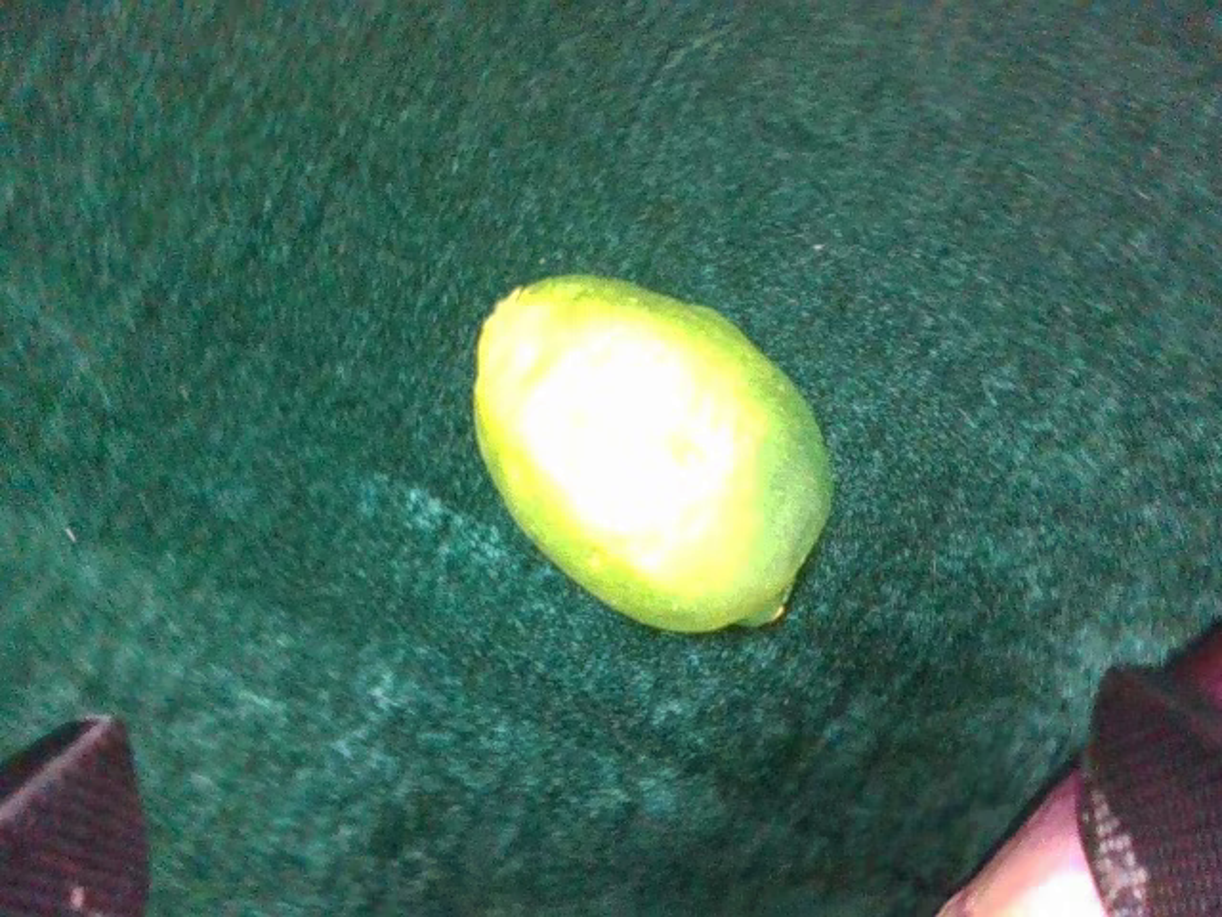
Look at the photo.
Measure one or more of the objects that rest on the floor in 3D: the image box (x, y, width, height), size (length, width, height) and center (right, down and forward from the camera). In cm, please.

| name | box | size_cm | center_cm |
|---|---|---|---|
| green lime | [474, 275, 358, 357] | [7.3, 6.3, 6.0] | [0.5, -0.2, 24.5] |

